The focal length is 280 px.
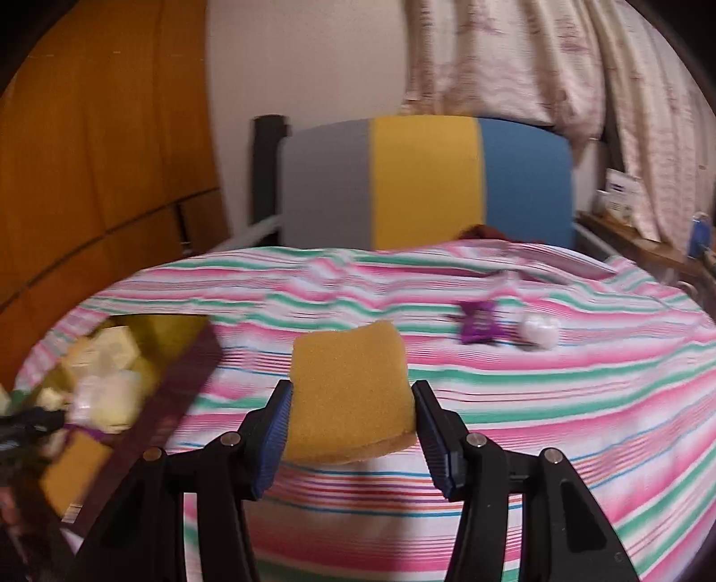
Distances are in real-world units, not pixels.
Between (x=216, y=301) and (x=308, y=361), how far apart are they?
35.5cm

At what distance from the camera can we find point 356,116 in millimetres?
967

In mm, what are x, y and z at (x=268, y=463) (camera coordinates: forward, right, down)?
(75, -26, 48)

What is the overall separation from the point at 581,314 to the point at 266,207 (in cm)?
115.6

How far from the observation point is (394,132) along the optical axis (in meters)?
0.79

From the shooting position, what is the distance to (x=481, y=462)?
6.3 cm

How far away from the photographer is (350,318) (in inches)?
13.09

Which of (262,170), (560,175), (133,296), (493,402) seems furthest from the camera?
(262,170)

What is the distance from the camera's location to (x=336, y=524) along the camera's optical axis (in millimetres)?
135

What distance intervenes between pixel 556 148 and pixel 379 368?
42.33 inches

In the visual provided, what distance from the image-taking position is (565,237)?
2.393 ft

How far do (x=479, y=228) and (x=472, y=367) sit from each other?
488 mm

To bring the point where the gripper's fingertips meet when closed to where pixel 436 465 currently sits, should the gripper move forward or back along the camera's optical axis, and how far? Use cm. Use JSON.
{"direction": "back", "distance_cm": 5.5}

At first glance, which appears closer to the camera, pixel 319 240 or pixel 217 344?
pixel 217 344

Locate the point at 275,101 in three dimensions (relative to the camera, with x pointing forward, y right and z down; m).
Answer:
(0.983, -0.360, -1.006)

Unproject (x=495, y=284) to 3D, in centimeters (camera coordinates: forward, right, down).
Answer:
(36.5, 21.2, -4.2)

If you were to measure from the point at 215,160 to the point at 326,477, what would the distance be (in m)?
1.56

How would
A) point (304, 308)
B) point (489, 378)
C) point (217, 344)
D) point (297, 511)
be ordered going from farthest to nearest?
point (304, 308)
point (217, 344)
point (489, 378)
point (297, 511)

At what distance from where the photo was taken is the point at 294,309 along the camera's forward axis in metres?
0.36

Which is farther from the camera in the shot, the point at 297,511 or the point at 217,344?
the point at 217,344

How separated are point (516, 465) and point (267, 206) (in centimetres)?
121.3

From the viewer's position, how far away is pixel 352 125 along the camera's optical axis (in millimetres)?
828

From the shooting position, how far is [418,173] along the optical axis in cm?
80.9

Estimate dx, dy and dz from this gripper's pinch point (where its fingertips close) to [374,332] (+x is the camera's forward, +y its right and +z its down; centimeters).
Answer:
(0.4, 1.0, -2.7)

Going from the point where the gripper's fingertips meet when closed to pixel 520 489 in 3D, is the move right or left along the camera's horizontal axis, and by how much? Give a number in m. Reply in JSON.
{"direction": "right", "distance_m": 0.051}

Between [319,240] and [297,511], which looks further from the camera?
[319,240]

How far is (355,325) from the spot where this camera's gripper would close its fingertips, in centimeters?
19.8
